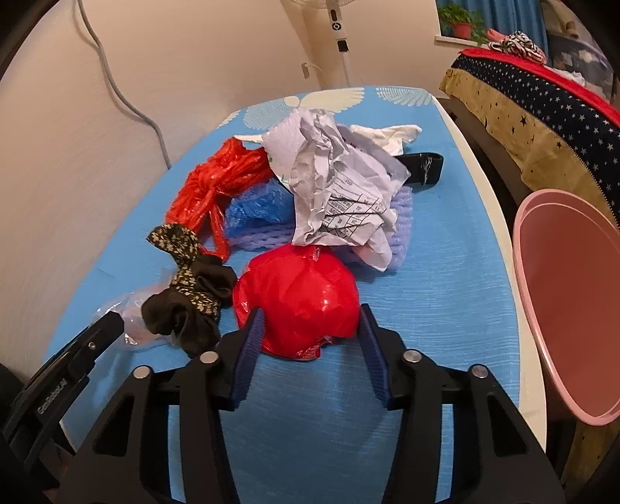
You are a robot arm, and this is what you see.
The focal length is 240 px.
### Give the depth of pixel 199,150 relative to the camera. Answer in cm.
That's 38.1 centimeters.

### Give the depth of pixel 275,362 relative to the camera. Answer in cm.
That's 12.5 centimeters.

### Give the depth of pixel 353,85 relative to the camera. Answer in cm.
That's 103.9 centimeters.

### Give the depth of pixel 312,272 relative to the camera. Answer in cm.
That's 12.5 centimeters.

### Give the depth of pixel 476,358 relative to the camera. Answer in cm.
That's 9.0 centimeters.

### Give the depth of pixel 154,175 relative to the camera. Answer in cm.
That's 34.3 centimeters.

